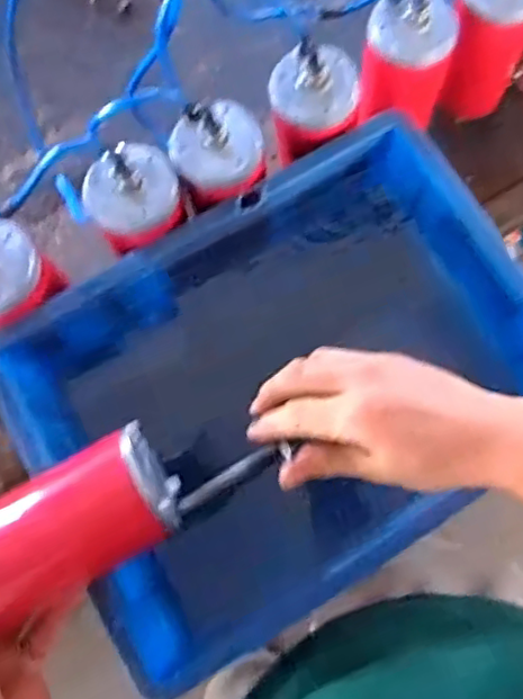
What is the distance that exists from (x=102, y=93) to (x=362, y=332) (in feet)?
1.32

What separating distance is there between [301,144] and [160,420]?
27.1cm

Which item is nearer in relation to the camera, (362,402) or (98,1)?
(362,402)

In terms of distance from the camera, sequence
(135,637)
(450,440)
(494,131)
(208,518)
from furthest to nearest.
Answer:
(494,131)
(208,518)
(135,637)
(450,440)

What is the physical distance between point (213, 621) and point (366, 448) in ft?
0.78

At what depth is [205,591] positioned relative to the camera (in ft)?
1.90

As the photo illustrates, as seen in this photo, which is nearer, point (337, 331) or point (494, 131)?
point (337, 331)

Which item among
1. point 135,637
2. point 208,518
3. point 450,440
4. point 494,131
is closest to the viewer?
point 450,440

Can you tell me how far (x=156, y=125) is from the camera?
0.66 meters

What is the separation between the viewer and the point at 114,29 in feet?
2.51

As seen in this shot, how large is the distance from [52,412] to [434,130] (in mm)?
494

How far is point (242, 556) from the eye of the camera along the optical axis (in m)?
0.58

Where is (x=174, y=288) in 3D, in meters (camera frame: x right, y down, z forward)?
(-0.075, -0.055, 0.597)

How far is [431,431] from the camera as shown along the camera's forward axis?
1.351 feet

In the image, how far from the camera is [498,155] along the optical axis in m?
0.72

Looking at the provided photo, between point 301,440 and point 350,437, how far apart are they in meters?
0.03

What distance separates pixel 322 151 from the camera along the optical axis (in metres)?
0.56

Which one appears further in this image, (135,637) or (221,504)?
(221,504)

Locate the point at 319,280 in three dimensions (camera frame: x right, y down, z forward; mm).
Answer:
(54, -64, 614)

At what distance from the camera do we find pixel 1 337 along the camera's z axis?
54.2 centimetres

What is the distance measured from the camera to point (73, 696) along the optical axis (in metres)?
1.06

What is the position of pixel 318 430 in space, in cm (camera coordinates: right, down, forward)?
(3.7, 5.0, 43.4)

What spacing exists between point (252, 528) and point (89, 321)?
0.22 meters
